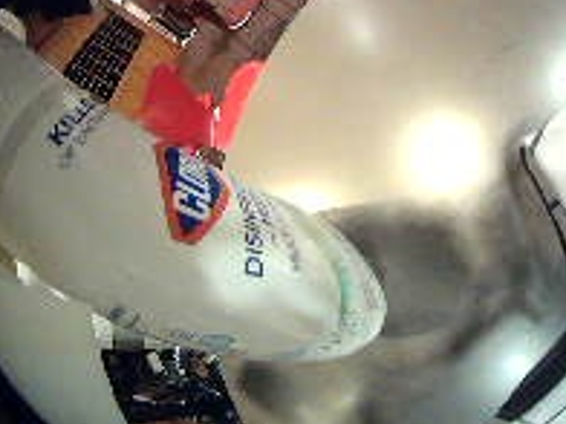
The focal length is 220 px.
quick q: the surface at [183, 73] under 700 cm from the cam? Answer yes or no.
yes
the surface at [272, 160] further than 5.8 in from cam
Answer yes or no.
yes
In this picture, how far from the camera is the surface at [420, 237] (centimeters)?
11.9 cm
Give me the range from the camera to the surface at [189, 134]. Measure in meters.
0.952 m
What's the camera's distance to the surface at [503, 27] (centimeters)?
6.6 cm
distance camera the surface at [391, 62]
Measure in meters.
0.135 m
